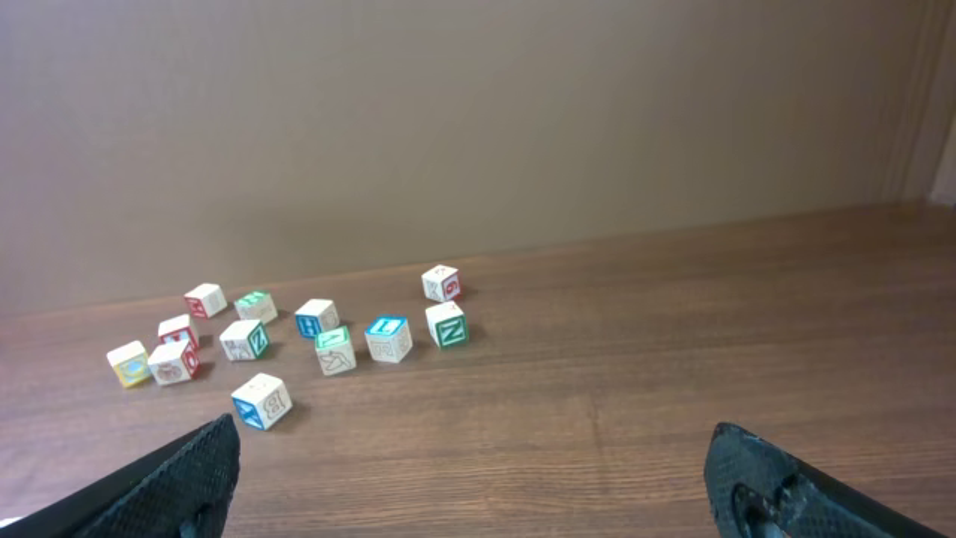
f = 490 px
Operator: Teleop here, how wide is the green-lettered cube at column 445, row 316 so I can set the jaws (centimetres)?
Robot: About 3.5 centimetres, judging by the image.
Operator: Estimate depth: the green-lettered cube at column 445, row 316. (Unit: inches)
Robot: Roughly 17.7 inches from the viewpoint.
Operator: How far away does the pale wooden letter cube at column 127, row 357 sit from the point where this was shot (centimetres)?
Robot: It's 46.9 centimetres away.
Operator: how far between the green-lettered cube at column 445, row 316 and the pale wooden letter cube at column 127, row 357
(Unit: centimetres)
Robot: That's roughly 31.6 centimetres.
